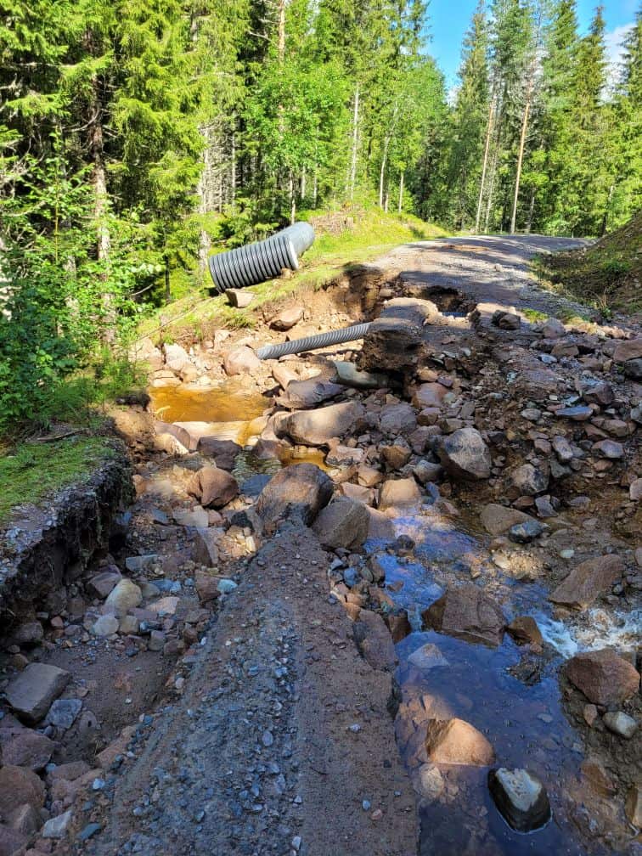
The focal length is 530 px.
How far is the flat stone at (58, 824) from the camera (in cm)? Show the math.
Endpoints: (41, 834), (72, 818)
Actual span: about 15.6 cm
Span in the image = sqrt((72 - 41)^2 + (834 - 818)^2) = 35 px
Distance from the camera = focal length * actual span / span in the image = 530 * 15.6 / 35 = 236.2 cm
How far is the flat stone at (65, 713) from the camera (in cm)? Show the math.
Endpoints: (75, 698), (58, 731)
Actual span: about 23.4 cm
Span in the image = sqrt((75 - 58)^2 + (731 - 698)^2) = 37 px
Distance from the camera = focal length * actual span / span in the image = 530 * 23.4 / 37 = 335.2 cm
